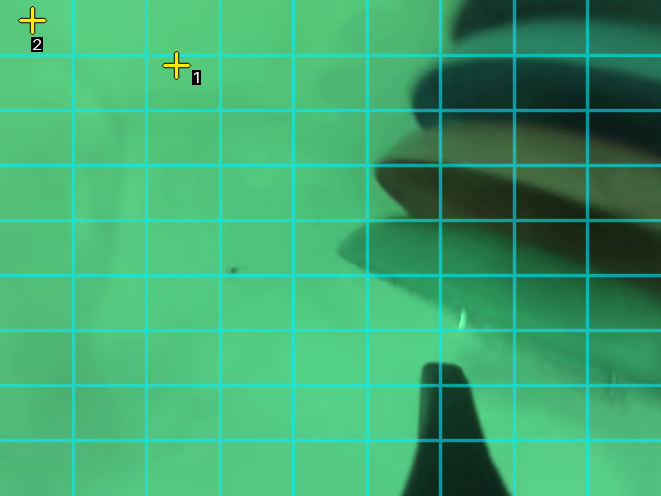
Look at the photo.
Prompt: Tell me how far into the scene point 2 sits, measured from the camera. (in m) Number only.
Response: 0.443

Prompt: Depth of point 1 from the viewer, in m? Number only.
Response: 0.414

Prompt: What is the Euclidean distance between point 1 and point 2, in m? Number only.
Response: 0.118

